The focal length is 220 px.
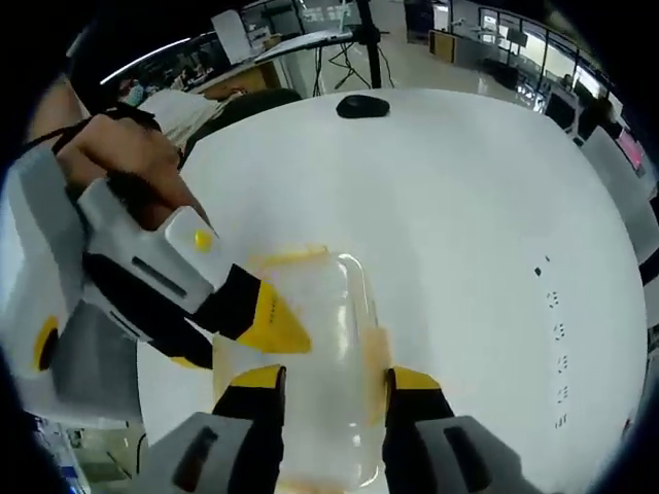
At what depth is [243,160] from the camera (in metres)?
0.346

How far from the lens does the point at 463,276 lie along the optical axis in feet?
0.648

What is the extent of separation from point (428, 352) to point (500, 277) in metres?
0.120

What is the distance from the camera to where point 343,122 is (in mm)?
340

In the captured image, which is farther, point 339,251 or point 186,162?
point 186,162

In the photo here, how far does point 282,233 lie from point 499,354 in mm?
284

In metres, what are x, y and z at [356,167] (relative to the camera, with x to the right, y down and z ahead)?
(0.037, -0.134, 0.283)

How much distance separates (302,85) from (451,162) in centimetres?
190.4

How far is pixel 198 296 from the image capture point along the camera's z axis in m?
0.067

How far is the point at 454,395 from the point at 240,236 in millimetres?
311

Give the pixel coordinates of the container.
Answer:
(324, 319)

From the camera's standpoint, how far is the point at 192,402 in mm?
187

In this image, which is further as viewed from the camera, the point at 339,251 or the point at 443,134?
the point at 443,134

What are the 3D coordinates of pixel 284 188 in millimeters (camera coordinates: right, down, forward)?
(-64, -104, 289)

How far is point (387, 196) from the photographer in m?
0.254

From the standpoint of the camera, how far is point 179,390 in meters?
0.195

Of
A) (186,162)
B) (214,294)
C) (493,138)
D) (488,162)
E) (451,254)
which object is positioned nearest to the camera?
(214,294)

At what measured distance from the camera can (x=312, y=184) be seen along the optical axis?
0.282 m
